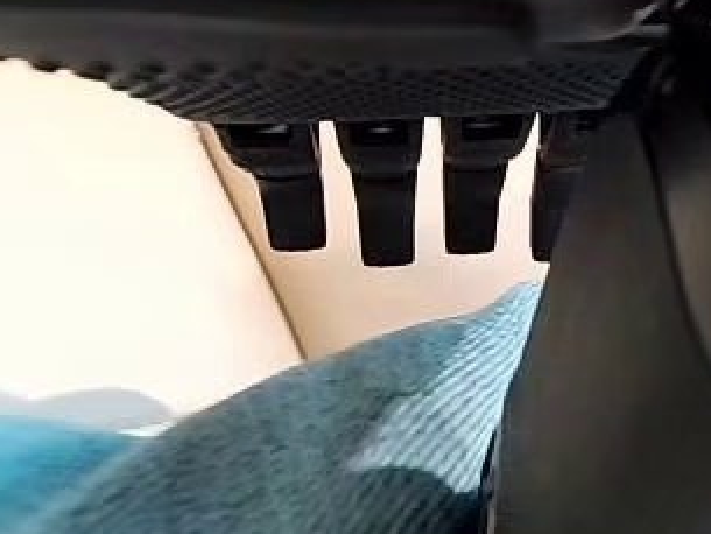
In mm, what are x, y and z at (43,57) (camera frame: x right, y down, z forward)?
(-31, -21, 74)

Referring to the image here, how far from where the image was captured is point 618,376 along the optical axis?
7.0 cm

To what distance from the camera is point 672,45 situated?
0.064 metres

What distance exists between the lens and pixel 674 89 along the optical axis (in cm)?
6.3

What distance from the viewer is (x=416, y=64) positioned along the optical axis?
7.1 cm

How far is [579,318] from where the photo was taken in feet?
0.250

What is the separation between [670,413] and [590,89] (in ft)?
0.123

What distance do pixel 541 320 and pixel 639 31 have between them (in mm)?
36

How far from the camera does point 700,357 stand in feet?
0.200

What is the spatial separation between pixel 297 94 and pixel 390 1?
0.024 meters

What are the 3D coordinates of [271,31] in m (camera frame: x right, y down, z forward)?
(-0.008, -0.022, 0.066)

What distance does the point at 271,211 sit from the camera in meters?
0.136

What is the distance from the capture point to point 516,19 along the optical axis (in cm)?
6.2

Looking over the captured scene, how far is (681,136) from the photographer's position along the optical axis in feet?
0.202

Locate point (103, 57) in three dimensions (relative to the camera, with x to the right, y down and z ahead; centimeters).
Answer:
(-2.5, -2.1, 7.3)
